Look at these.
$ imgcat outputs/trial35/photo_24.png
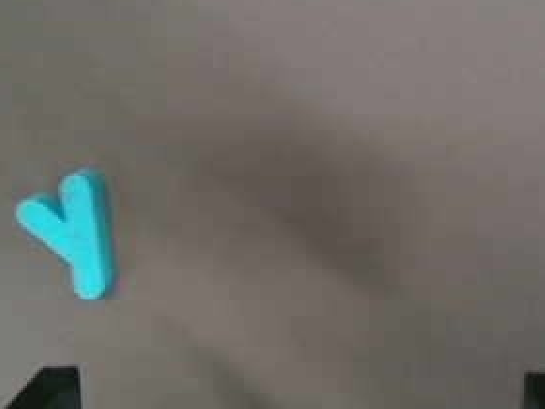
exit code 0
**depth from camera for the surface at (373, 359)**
21.3 cm

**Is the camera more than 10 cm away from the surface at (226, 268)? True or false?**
true

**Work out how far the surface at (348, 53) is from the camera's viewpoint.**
19.3 cm

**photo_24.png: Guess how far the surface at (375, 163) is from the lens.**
19.9 cm

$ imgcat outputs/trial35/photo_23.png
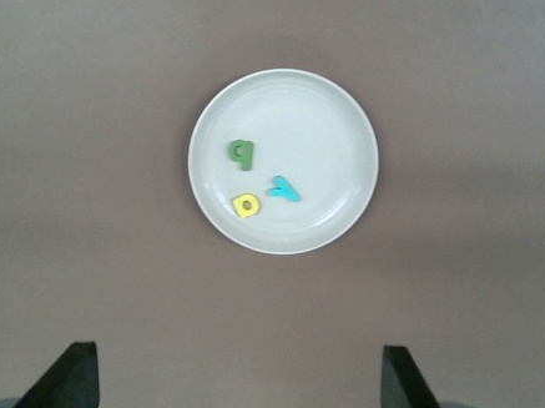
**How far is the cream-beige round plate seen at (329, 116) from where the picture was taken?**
50.7 cm

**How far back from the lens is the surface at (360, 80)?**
50.3 cm

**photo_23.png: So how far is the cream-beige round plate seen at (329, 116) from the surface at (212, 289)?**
24.0 cm

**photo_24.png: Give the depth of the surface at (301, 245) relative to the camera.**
20.9 cm

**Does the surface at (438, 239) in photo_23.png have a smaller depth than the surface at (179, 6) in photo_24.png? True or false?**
false

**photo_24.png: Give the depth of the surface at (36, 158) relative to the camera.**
21.8 cm

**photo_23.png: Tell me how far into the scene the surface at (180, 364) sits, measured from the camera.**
60.0 cm

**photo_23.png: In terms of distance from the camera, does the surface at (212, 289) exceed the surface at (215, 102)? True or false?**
true

